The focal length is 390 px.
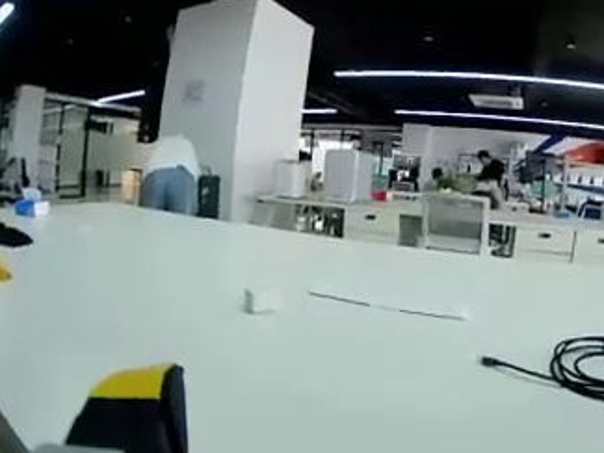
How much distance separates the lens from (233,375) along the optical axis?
1.376ft

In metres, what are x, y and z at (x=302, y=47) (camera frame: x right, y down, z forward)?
(-0.072, -1.828, 3.769)

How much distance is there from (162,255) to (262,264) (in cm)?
27.2

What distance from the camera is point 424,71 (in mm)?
5045

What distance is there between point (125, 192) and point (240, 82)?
479.0 cm

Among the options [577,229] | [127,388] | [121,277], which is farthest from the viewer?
[577,229]

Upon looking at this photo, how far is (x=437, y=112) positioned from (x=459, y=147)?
63.9 cm

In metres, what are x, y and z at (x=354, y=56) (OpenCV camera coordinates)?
(0.620, -2.282, 4.918)

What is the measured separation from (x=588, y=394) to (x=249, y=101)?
3288mm

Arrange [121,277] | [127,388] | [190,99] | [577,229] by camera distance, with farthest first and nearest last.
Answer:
[190,99]
[577,229]
[121,277]
[127,388]

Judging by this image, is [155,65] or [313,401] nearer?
[313,401]

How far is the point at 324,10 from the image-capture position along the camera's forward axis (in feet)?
11.99

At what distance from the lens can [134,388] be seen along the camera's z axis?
3.93 inches

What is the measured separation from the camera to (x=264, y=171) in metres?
3.59

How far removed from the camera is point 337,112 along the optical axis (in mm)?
5597

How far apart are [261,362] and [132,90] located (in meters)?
7.04

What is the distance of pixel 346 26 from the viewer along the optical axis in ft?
13.09

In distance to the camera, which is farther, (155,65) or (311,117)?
(311,117)

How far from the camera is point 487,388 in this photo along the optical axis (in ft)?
1.24

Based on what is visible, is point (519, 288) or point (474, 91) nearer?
point (519, 288)

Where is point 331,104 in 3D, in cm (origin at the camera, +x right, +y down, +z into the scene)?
(39.2, -176.8, 554.8)

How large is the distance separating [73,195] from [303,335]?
294.62 inches

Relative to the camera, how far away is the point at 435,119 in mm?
5557
